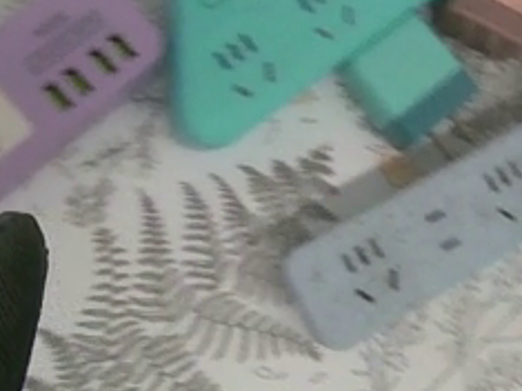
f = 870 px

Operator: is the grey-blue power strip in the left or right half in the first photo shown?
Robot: Right
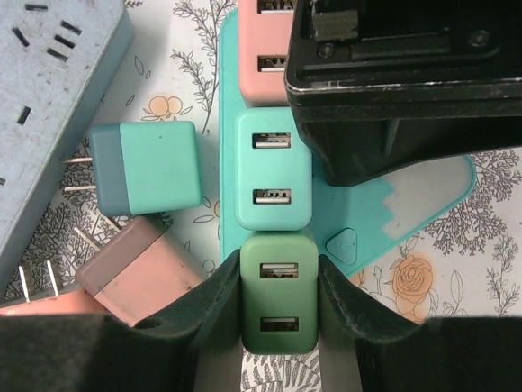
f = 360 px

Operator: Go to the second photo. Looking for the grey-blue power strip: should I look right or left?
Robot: Left
